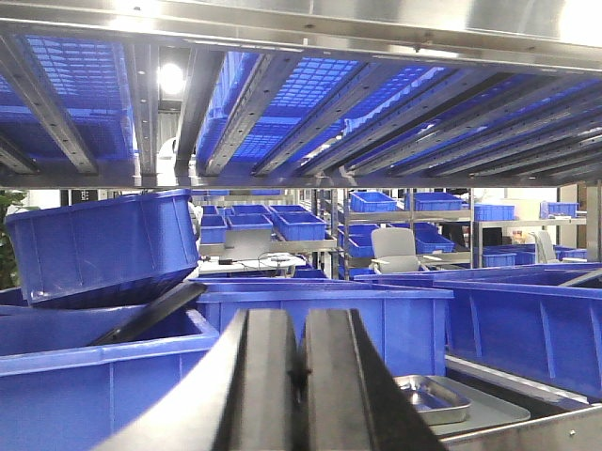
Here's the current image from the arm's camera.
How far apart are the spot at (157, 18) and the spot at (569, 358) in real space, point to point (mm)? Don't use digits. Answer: seven hundred eighty-six millimetres
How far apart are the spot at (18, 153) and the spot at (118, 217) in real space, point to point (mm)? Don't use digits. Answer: three hundred eleven millimetres
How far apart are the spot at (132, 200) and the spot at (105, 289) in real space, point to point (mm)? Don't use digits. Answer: one hundred eighty-four millimetres
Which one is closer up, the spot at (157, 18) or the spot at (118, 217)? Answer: the spot at (157, 18)
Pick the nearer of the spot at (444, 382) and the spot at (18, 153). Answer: the spot at (444, 382)
